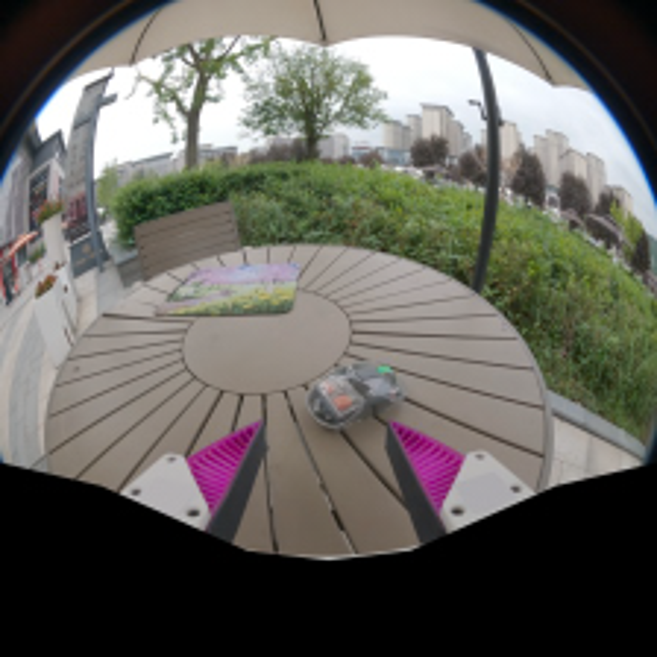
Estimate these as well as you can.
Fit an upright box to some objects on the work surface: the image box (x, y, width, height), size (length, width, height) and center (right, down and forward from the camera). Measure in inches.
clear plastic container: [305, 364, 100, 67]; [3.5, 2.2, 0.9]; [1.0, 2.6, 10.0] in

